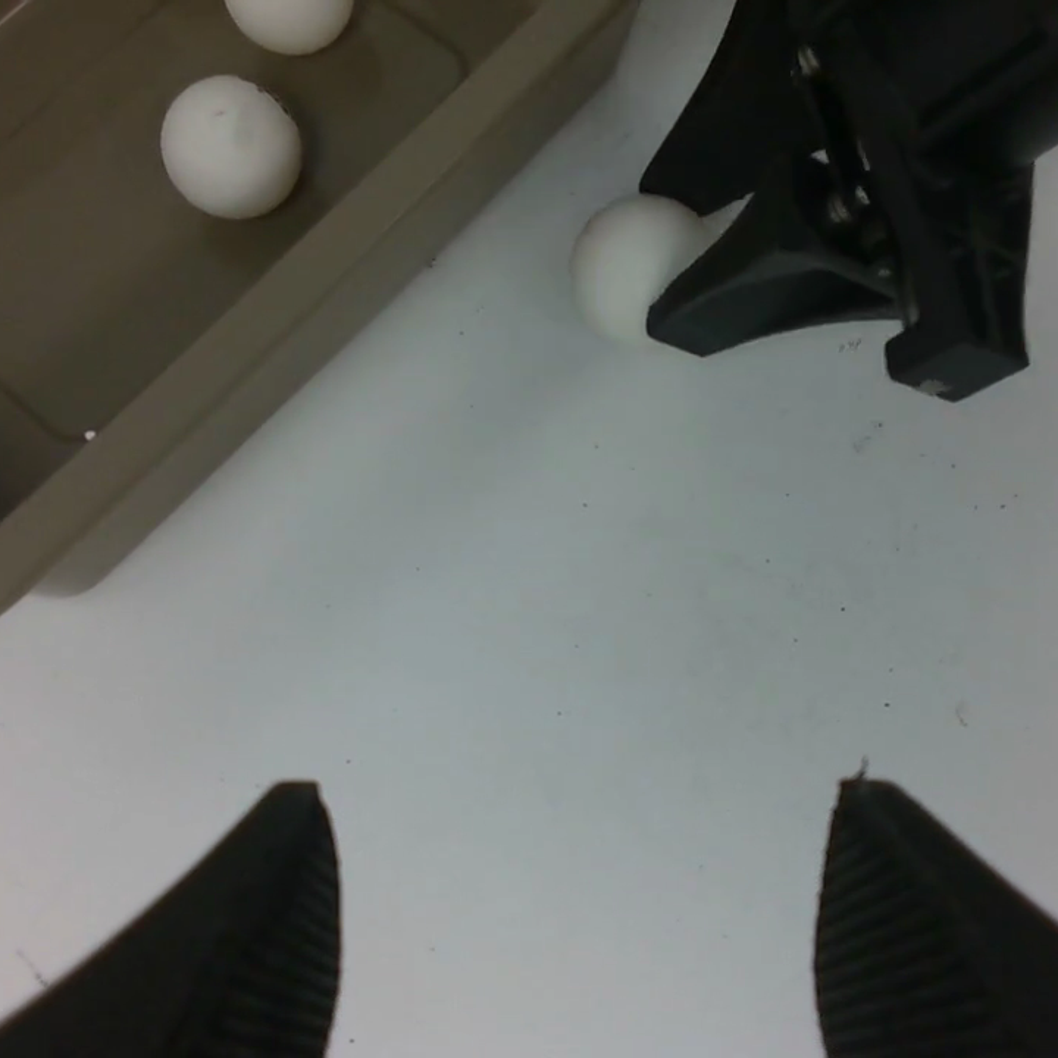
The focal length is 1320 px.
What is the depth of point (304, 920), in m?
0.103
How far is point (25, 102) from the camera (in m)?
0.434
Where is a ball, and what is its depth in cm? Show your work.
Position in the image: (626, 265)
Endpoints: (590, 326), (670, 200)
Size in the image = sqrt((670 - 590)^2 + (326 - 200)^2) = 149 px
Physical size ≈ 4.1 cm
Distance from the camera = focal length * physical size / size in the image = 1320 * 4.1 / 149 = 36.3 cm
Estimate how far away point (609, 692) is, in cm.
36.4
